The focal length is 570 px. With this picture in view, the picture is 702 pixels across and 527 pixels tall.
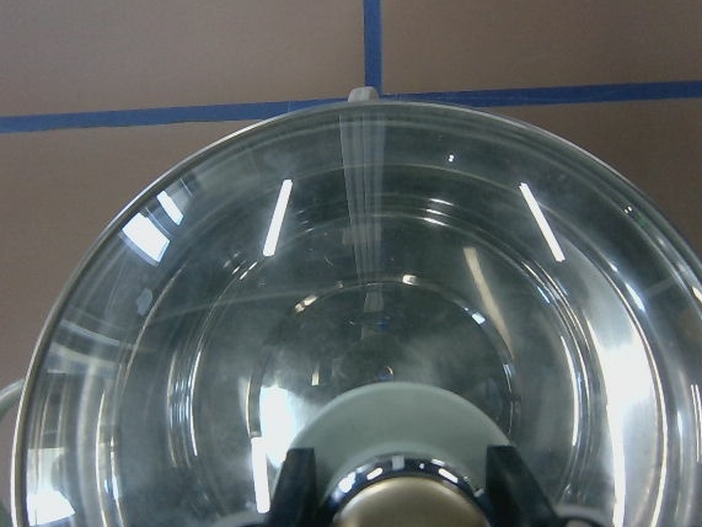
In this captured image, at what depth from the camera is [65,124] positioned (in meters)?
0.332

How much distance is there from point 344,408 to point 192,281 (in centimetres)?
10.2

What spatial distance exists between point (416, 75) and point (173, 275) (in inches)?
7.28

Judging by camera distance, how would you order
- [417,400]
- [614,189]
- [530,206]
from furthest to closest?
[530,206] > [614,189] > [417,400]

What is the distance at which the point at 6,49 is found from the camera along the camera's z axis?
1.100 feet

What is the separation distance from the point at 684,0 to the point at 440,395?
0.974ft

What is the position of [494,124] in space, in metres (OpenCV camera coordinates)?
(0.048, -0.046, 0.190)

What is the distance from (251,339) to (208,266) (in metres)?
0.047

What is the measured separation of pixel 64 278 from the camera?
328 millimetres

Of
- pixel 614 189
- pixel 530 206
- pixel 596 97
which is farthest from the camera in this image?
pixel 596 97

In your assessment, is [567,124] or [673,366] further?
[567,124]

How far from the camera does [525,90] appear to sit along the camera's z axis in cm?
32.1

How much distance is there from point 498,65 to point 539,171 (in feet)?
0.498

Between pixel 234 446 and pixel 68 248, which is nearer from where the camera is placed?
pixel 234 446

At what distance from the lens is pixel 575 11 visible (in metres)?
0.322

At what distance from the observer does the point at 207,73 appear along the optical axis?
330 mm

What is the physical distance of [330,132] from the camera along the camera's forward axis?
20.3cm

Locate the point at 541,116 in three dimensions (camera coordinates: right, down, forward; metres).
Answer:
(0.108, -0.083, 0.320)

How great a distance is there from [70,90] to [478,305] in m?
0.263

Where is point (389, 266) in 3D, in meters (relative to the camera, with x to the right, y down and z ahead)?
(0.018, 0.001, 0.266)

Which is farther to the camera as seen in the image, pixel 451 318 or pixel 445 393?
pixel 451 318

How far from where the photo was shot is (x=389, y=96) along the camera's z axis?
0.325m

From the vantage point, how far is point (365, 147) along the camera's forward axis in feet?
0.684
